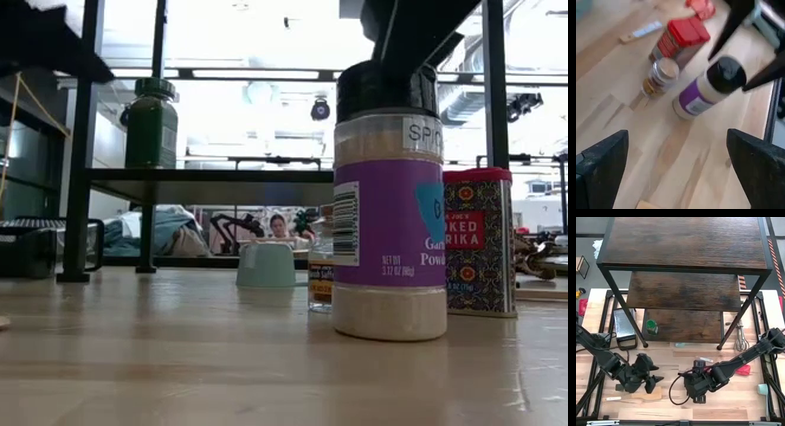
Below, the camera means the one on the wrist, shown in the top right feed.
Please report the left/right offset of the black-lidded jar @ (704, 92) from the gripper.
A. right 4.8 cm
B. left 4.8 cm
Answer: A.
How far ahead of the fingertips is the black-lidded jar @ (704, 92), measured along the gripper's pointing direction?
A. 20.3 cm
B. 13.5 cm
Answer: B.
